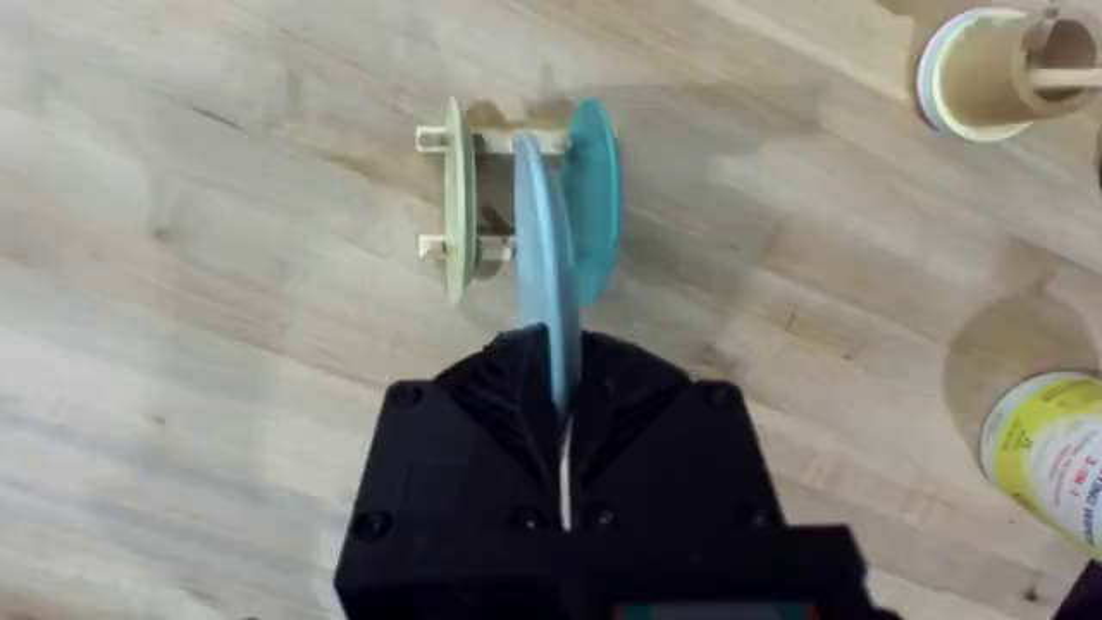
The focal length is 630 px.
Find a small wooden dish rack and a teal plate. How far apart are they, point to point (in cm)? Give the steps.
Small wooden dish rack: pixel (491, 133), depth ≈ 39.4 cm
Teal plate: pixel (596, 181), depth ≈ 33.5 cm
Difference across the image ≈ 7.5 cm
Depth difference = 39.4 − 33.5 = 5.9 cm
Distance = √(difference across the image² + depth difference²) = √(7.5² + 5.9²) = 9.5 cm
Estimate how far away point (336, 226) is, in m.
0.41
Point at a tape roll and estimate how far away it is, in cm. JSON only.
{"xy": [982, 69], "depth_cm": 36.7}
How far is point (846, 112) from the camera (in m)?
0.42
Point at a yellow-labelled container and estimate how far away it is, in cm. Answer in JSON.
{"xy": [1051, 457], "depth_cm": 41.6}
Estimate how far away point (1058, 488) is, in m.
0.41
